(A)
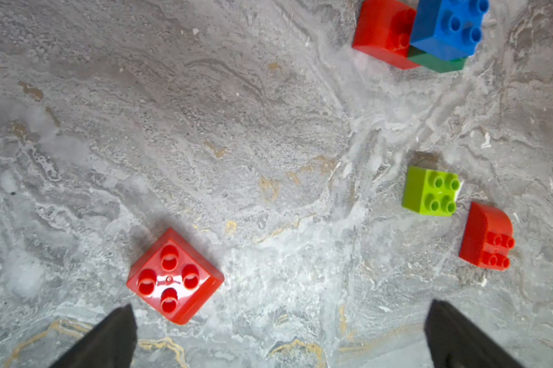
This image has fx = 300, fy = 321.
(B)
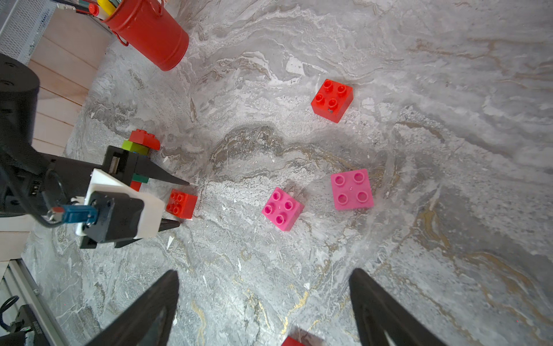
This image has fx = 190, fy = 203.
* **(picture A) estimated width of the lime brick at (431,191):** 3.9 centimeters.
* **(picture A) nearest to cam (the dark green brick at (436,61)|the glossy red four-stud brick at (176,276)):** The glossy red four-stud brick.
